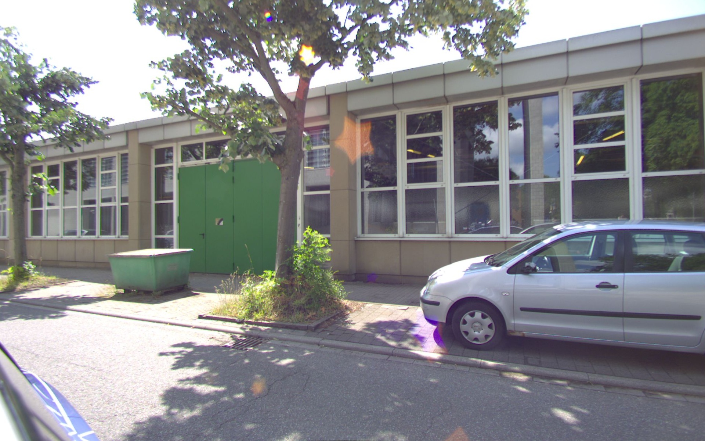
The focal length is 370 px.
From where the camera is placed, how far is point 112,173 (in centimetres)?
1360

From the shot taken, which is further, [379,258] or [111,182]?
[111,182]

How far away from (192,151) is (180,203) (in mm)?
3440

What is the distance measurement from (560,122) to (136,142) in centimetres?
1244

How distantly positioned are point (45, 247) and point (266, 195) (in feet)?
35.9

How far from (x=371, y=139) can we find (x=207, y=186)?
17.6 feet

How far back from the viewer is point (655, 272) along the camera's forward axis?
11.8ft

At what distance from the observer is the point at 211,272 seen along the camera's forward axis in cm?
1140

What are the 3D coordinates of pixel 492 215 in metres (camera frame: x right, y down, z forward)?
(3.23, -0.09, 8.13)

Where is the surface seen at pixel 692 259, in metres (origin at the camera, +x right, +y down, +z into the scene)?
(4.07, 0.46, 4.31)

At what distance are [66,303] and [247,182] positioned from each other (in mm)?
5167

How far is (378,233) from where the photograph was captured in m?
10.8

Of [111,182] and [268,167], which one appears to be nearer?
[268,167]

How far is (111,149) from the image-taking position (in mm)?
12770

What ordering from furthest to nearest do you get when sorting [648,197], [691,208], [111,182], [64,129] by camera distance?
[111,182] > [64,129] > [691,208] > [648,197]

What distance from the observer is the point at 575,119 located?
7569mm

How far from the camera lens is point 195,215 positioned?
1176 cm

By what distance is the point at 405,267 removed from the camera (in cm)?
876

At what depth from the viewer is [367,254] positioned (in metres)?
9.16

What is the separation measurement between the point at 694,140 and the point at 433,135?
67.4ft

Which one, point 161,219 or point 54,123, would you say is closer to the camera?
point 54,123

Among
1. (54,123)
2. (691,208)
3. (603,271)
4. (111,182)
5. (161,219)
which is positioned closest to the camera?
(603,271)

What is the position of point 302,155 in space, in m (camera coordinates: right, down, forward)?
(-0.78, -1.08, 6.39)
